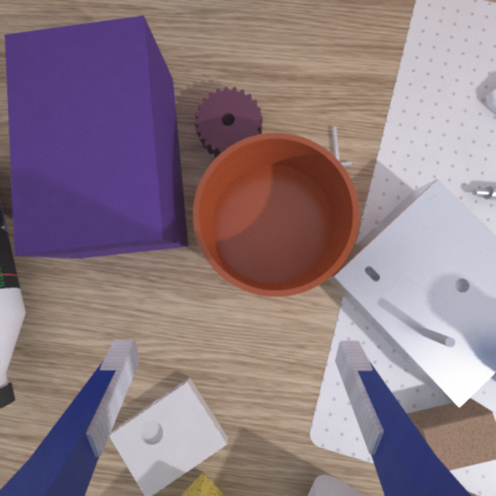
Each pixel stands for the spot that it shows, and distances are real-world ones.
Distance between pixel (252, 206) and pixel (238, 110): 0.08 m
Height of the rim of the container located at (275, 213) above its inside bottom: 0.04 m
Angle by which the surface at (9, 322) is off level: 89 deg
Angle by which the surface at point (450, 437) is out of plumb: 90 deg
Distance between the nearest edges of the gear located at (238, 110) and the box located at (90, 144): 0.02 m
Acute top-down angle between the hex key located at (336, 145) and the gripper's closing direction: 86 deg
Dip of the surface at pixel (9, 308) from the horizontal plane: 89 deg
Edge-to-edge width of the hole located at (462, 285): 0.01 m
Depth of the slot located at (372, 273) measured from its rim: 0.01 m
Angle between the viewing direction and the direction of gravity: 4 deg
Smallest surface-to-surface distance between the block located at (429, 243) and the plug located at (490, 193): 0.03 m
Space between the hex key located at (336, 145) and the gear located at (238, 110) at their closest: 0.06 m
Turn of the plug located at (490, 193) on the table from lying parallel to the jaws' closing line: 4 deg
